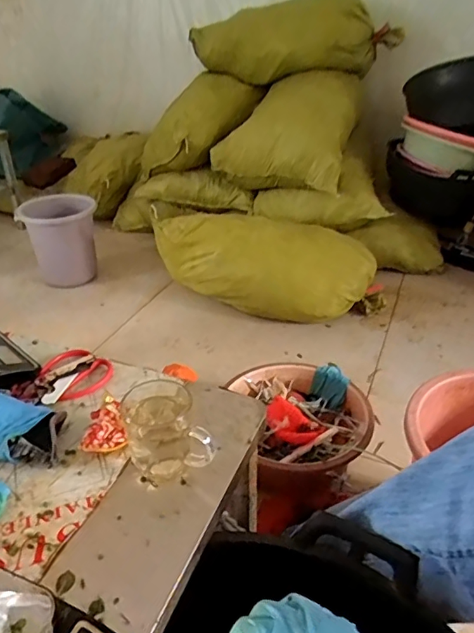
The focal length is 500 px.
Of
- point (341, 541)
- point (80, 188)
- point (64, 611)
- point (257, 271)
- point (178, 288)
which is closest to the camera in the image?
point (64, 611)

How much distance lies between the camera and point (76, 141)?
255.0cm

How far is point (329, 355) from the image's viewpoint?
4.833 feet

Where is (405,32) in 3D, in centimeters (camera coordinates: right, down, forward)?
(63.9, -107.3, 189.1)

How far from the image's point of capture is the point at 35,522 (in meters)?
0.502

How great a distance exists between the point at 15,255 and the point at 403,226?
61.37 inches

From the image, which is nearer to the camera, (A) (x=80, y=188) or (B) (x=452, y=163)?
(B) (x=452, y=163)

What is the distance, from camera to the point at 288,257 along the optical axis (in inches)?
57.23

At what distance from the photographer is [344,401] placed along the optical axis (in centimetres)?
116.8

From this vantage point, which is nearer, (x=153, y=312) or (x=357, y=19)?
(x=153, y=312)

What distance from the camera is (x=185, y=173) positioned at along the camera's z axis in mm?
1906

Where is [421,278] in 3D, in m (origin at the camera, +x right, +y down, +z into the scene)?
(0.698, -0.145, 1.895)

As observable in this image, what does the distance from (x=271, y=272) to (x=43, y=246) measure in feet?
2.621

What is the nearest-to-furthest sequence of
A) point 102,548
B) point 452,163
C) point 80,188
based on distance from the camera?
point 102,548
point 452,163
point 80,188

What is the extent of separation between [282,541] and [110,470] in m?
0.203

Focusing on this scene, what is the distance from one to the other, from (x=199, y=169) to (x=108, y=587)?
5.388 feet

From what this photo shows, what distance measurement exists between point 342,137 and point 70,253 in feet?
3.296

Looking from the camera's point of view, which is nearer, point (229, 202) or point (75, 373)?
point (75, 373)

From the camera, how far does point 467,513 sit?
1.530 feet

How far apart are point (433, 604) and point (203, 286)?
1.239 meters

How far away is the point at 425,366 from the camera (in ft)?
4.776

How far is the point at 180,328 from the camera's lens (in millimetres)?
1553

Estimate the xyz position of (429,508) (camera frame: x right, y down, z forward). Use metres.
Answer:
(0.191, 0.190, 0.496)
